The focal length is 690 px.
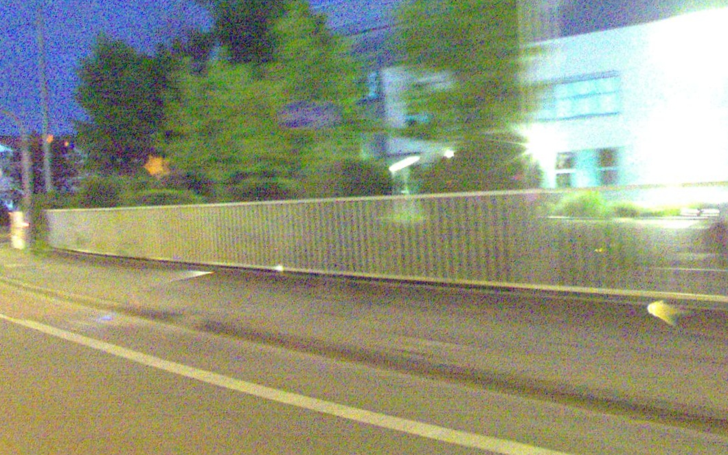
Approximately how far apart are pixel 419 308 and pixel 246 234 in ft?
20.3

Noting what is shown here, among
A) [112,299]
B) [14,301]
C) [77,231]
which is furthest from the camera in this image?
[77,231]

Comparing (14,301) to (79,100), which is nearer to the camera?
(14,301)

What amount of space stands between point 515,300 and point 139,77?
21.3 meters

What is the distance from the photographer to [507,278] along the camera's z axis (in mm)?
8903

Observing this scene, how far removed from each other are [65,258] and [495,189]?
1547 centimetres

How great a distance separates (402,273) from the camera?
10006 millimetres

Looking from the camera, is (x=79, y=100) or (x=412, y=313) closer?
(x=412, y=313)

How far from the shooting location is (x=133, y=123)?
2524cm

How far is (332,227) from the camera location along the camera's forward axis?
34.9ft

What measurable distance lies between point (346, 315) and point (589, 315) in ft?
9.97

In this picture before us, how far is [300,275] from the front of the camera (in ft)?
38.8

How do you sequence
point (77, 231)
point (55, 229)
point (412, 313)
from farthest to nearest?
point (55, 229)
point (77, 231)
point (412, 313)

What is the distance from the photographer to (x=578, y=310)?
317 inches

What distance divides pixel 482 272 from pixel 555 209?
1.77m

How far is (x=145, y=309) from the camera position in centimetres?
1037

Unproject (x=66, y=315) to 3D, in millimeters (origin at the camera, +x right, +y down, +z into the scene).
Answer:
(-4850, 1394, 11038)

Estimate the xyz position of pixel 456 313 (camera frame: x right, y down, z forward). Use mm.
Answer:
(1173, 1065, 8809)

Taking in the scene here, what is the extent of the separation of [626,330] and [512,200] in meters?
2.14

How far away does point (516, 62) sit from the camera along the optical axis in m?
10.6

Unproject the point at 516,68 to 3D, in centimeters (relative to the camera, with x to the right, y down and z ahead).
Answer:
(236, -239, 1066)

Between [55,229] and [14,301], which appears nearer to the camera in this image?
[14,301]

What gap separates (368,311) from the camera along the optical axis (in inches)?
367
